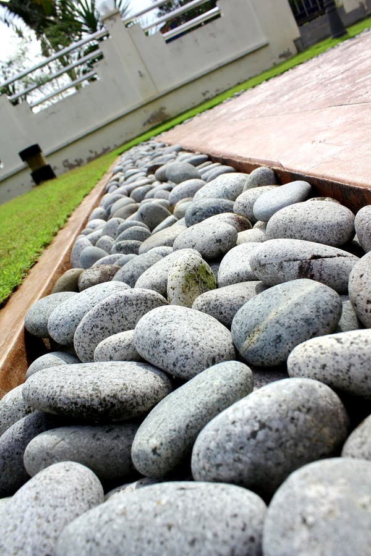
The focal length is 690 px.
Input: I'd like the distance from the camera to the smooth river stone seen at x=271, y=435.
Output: Approximately 50.1 centimeters
